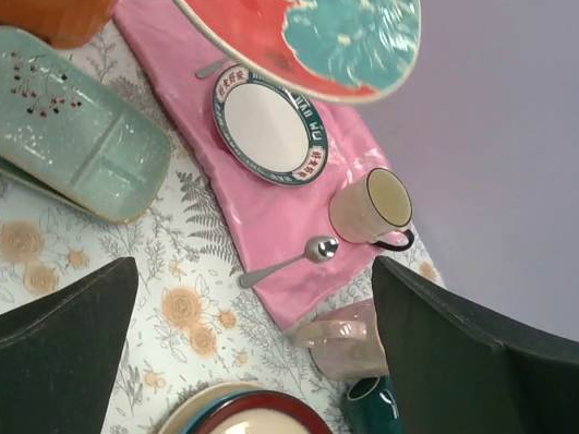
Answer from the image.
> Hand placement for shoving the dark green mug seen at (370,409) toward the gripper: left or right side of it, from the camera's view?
right
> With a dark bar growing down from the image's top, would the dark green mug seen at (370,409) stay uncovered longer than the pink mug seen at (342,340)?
yes
